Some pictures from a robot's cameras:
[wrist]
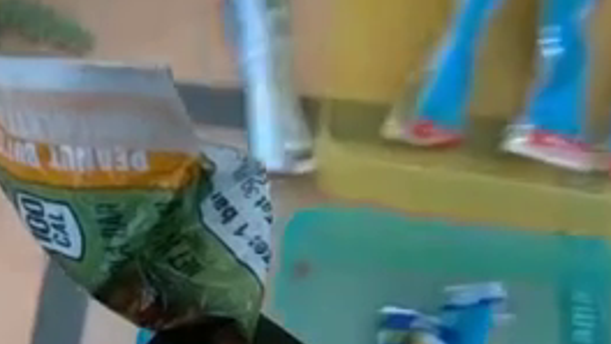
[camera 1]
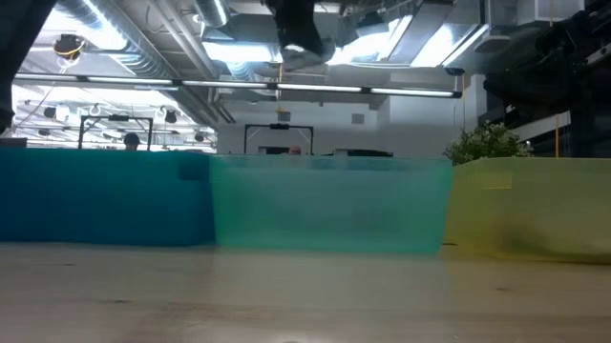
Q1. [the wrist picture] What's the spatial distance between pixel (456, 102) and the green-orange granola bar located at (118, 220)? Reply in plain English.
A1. About 14.4 inches apart.

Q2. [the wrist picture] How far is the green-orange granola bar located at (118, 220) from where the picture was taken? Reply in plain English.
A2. The green-orange granola bar located at (118, 220) sits about 3.5 inches away.

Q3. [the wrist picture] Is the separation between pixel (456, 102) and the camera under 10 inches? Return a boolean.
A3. false

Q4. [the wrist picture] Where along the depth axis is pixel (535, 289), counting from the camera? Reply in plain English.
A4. 16.7 inches from the camera.

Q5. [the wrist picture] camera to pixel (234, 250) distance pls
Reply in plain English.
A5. Looks like 3.7 inches.

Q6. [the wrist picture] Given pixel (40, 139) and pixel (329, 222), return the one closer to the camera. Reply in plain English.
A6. pixel (40, 139)

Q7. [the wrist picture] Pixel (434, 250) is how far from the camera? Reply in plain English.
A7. It's 16.5 inches away.

